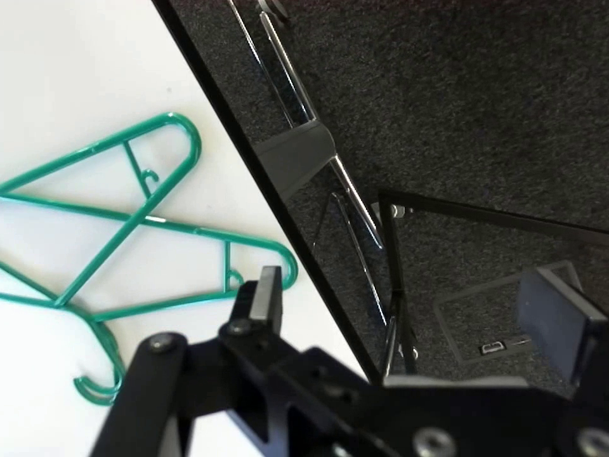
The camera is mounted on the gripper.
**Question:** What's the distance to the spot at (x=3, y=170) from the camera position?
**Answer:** 40.5 cm

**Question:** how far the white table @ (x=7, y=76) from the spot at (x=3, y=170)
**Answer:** 8.6 cm

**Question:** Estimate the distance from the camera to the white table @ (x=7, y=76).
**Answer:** 37.1 cm

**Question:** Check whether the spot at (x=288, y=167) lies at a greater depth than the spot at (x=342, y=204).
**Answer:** No

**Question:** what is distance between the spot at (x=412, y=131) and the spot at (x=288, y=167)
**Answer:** 48.3 cm

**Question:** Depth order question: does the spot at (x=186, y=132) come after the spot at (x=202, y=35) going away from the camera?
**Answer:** No

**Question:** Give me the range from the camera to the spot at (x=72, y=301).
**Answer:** 43.7 cm

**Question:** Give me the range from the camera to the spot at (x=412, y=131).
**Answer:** 105.5 cm

